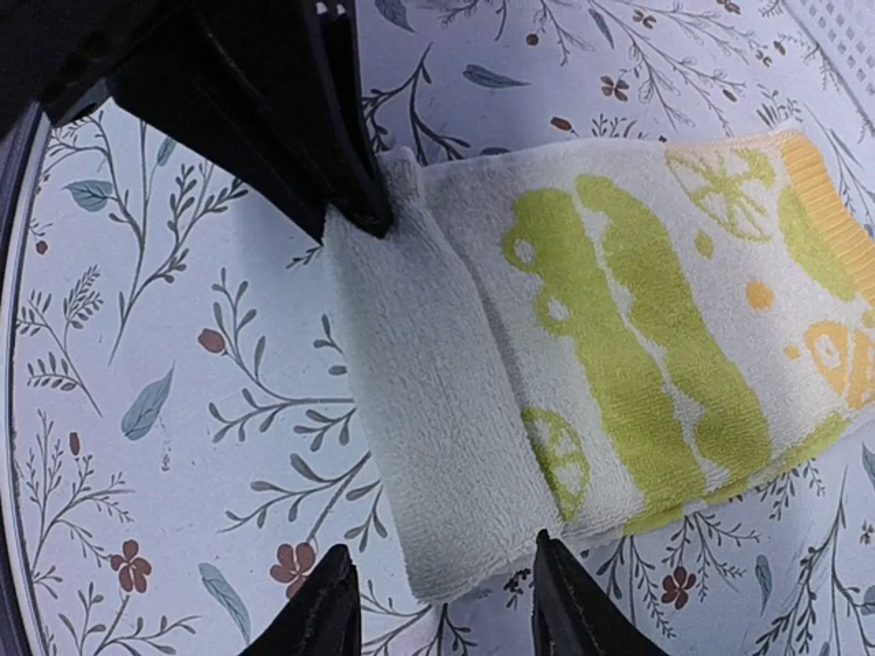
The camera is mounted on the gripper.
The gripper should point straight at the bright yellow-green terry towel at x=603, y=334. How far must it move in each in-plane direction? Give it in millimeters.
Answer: right: 44 mm; up: 33 mm
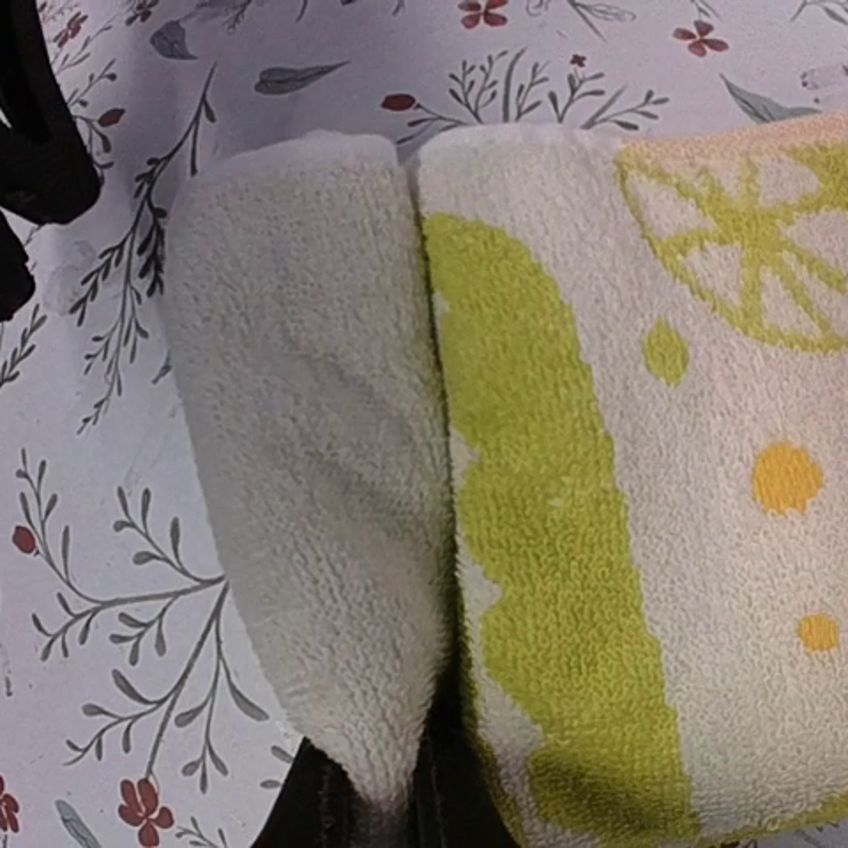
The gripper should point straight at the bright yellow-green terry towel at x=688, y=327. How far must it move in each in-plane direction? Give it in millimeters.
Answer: right: 48 mm; up: 64 mm
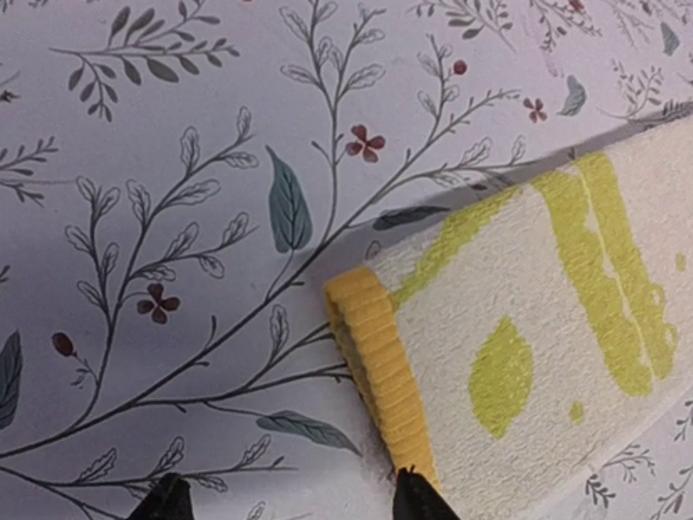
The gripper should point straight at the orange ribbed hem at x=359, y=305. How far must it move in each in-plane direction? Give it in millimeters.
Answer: right: 18 mm; up: 20 mm
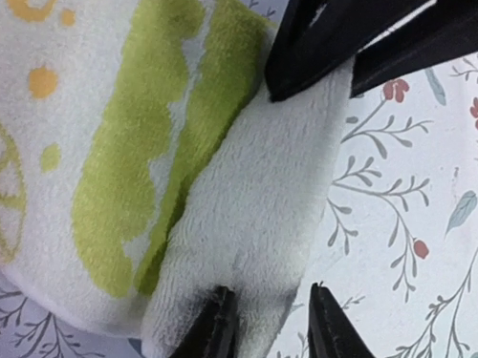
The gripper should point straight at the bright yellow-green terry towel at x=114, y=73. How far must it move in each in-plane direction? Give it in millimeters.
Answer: left: 48 mm; up: 65 mm
